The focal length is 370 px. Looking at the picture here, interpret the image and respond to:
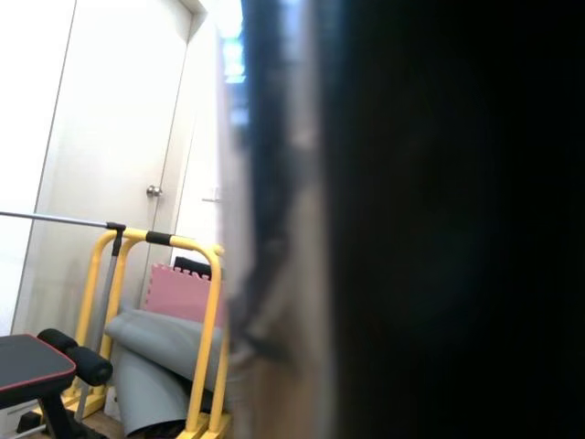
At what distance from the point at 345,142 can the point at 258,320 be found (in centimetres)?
8.7

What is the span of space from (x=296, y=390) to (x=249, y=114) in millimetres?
129

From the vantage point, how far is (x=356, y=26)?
0.154 m

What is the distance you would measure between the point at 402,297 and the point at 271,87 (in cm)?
11.0

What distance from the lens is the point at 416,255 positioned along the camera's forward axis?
149 mm

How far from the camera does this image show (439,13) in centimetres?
15.0

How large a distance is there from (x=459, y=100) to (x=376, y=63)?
37 mm

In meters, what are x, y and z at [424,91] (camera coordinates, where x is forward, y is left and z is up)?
(0.150, -0.054, 0.050)

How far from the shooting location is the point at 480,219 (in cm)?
15.0

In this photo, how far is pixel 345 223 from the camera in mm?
151

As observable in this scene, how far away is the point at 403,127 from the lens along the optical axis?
14.9cm

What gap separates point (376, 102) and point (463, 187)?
0.162ft

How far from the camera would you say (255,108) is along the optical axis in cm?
18.1

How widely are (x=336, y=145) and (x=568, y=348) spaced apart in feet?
0.420

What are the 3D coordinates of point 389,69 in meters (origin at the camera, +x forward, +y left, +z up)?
(0.151, -0.040, 0.059)

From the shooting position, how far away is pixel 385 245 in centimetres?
14.9

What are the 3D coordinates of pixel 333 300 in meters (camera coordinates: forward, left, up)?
(0.153, -0.017, -0.035)

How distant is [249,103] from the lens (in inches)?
7.26
